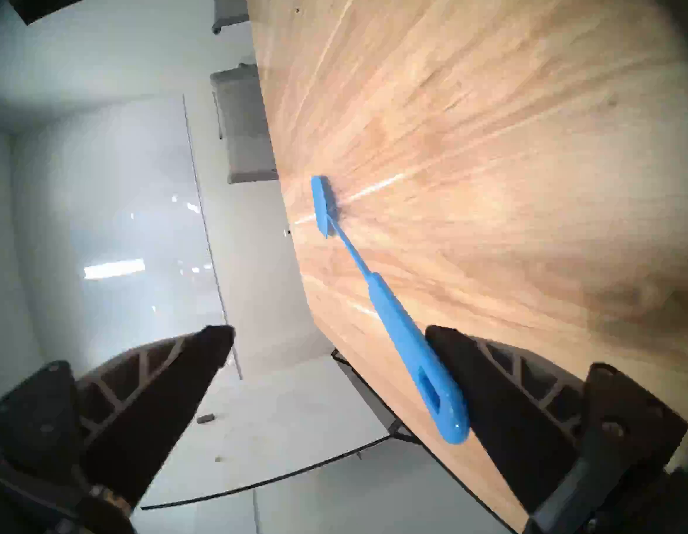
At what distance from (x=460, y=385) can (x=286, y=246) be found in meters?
2.682

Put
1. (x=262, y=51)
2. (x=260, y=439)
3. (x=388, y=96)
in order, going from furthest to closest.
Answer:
(x=260, y=439) → (x=262, y=51) → (x=388, y=96)

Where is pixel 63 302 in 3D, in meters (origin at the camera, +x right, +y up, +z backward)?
(-2.492, -0.334, -2.075)

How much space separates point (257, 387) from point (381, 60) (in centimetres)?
251.6

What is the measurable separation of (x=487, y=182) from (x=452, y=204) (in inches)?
1.45

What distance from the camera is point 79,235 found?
2.089 m

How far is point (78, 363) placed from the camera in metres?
2.148

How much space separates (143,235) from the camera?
89.59 inches

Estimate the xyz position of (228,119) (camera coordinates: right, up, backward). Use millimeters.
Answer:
(-464, 594, -1067)

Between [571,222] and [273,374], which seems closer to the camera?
[571,222]

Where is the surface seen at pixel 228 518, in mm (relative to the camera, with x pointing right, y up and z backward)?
(-655, -1464, -1400)

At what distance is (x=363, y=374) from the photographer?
1.660ft

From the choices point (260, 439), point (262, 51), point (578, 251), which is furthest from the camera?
point (260, 439)

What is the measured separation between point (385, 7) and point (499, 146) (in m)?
0.168

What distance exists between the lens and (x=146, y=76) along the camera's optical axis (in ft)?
6.101

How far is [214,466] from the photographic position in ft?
4.949

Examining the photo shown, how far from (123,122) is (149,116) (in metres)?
0.248

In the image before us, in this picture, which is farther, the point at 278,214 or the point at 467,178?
the point at 278,214

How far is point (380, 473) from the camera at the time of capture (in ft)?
5.411

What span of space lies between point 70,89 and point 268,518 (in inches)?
128.74

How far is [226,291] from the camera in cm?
255.2

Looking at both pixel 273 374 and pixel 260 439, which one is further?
pixel 273 374

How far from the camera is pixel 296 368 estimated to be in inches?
100.81
